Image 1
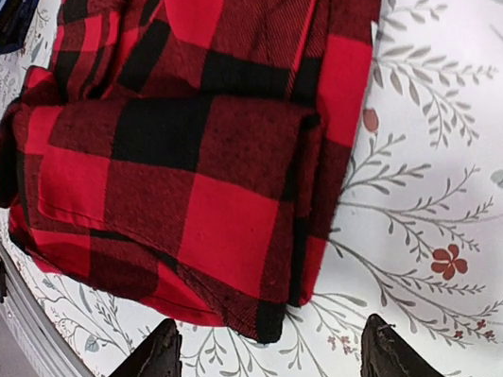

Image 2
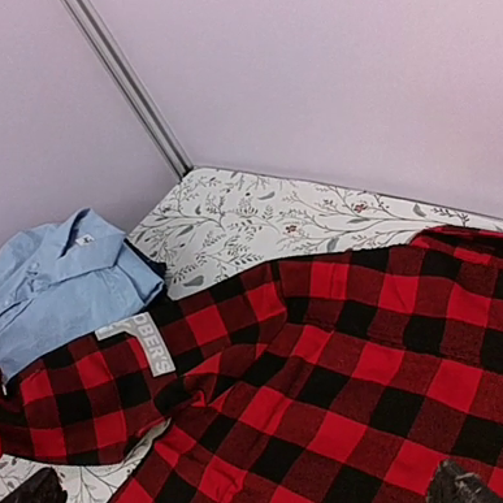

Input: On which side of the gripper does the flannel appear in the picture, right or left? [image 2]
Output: right
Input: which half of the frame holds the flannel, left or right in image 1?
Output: left
